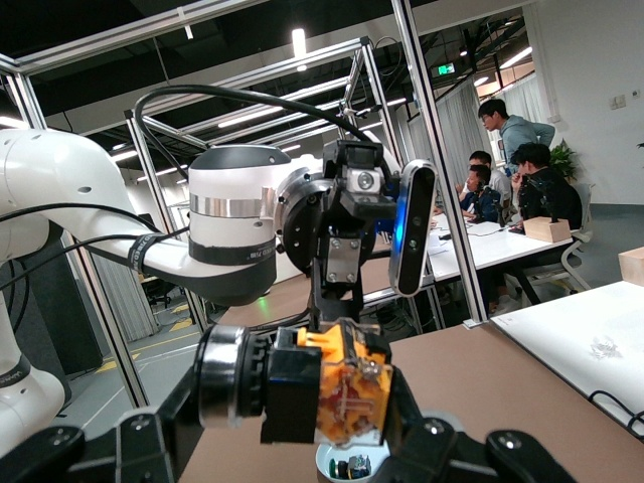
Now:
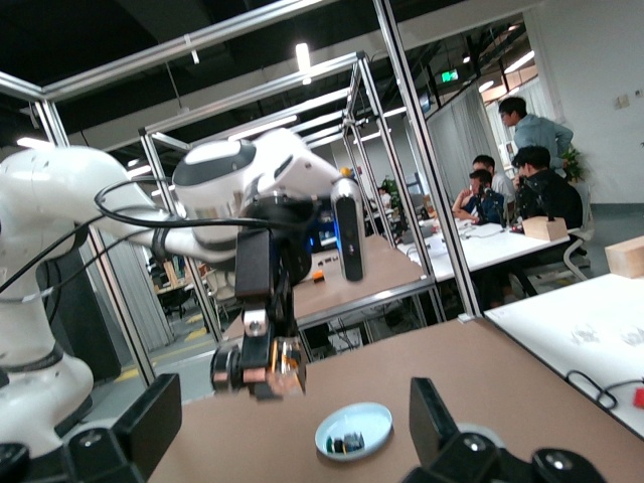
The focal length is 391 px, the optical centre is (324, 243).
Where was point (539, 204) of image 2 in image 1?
[543, 204]
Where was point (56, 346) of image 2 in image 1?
[23, 359]
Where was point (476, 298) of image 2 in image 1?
[483, 303]
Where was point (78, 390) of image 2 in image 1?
[48, 408]
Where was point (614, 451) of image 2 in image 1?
out of view
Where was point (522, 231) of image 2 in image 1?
[523, 231]
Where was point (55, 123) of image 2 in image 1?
[30, 101]
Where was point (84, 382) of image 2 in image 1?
[54, 399]
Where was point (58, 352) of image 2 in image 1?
[25, 366]
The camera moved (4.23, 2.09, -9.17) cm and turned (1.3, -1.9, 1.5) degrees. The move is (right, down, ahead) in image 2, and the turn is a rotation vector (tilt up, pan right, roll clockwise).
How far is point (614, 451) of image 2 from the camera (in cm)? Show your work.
Same point in image 1: out of view, so can't triangulate
Depth ≈ 63.3 cm
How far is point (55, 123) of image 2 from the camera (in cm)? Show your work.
Same point in image 1: (30, 101)
Lens distortion: small
Without the rotation = (30, 101) rotated by (-1.3, 1.9, -1.5) degrees = (49, 122)
Disparity in x = 49 - 55 = -6 px, too small to triangulate
Depth ≈ 133.1 cm
